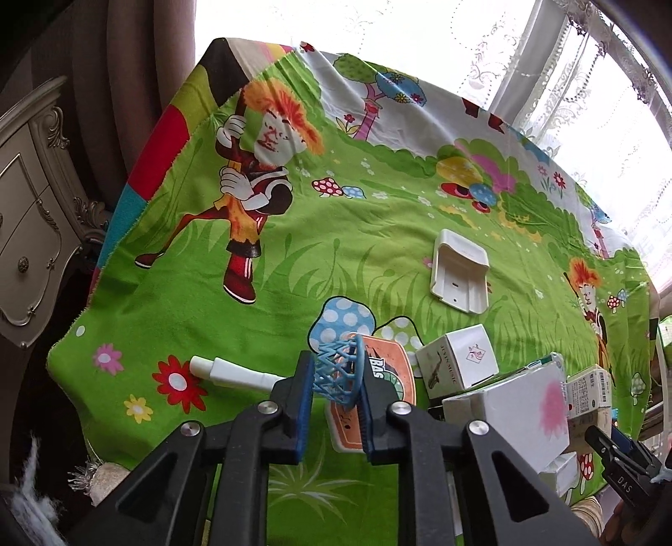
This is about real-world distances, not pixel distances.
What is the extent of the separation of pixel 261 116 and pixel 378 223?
0.167m

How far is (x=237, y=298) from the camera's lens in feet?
0.554

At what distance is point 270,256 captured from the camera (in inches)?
7.96

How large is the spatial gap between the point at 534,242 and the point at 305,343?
0.421m

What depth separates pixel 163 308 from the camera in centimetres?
13.4

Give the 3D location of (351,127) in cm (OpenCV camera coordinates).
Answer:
(2.9, -23.5, 32.1)

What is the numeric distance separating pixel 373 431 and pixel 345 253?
0.180 meters

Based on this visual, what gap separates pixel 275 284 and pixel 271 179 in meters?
0.125

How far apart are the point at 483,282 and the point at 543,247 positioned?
25.1 centimetres

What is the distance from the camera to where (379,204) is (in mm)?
278

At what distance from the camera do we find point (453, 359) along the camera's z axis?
0.486 ft

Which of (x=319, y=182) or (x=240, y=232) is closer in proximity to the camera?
(x=240, y=232)

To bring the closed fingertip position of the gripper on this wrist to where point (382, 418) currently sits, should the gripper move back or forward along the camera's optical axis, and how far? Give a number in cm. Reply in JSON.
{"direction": "back", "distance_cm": 5.9}

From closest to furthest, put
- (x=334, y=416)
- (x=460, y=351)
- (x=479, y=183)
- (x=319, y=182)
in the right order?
(x=334, y=416)
(x=460, y=351)
(x=319, y=182)
(x=479, y=183)

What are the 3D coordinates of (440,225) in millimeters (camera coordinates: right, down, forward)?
(134, -80, 293)

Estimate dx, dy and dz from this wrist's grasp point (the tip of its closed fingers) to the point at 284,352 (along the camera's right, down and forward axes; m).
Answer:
(-0.030, 0.006, 0.033)

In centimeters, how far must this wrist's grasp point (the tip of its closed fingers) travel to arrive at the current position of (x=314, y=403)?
3.9

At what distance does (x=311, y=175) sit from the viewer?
0.279 meters

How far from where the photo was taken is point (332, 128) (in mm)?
302

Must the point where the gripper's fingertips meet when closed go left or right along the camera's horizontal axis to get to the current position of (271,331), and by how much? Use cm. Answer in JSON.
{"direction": "left", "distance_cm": 4.0}

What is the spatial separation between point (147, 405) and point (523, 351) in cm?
32.5

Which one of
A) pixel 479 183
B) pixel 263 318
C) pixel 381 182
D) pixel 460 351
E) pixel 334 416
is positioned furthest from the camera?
pixel 479 183

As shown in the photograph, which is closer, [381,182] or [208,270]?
[208,270]

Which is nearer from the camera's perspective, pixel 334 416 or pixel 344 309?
pixel 334 416

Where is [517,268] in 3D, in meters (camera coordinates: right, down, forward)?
(0.255, -0.030, 0.289)

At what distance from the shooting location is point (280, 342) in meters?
0.167

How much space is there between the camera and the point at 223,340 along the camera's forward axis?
0.150m
